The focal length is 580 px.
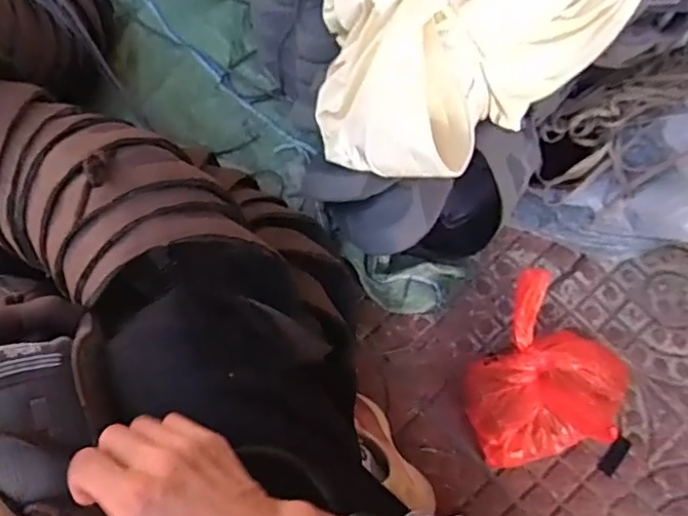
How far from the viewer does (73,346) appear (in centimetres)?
33.2

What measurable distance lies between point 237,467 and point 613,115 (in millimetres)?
793

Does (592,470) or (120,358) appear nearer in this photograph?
(120,358)

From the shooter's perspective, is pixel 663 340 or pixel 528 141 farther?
pixel 663 340

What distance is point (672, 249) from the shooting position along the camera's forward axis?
1.026 metres

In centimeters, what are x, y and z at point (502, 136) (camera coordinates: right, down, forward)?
(18.4, -14.6, 81.8)

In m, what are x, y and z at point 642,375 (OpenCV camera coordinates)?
(0.404, 0.175, 0.932)

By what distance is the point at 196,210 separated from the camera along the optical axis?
43.8cm

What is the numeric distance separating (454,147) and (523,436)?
37.8 centimetres

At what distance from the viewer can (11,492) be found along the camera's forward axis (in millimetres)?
285

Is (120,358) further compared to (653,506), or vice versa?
(653,506)

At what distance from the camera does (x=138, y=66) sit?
3.136 ft

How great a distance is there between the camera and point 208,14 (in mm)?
1015

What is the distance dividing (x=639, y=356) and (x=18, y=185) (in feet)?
2.855

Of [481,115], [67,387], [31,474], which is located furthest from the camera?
[481,115]

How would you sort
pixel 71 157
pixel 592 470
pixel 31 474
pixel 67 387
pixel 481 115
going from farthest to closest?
pixel 592 470 > pixel 481 115 > pixel 71 157 > pixel 67 387 > pixel 31 474

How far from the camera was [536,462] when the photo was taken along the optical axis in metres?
0.852

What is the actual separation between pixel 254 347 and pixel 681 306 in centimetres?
79.4

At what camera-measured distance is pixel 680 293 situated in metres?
1.000

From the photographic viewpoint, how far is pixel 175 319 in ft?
1.197

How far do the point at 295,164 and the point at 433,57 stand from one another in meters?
0.274

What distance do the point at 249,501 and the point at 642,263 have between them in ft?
2.911

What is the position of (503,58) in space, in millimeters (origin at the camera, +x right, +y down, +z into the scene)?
(164, -216, 736)
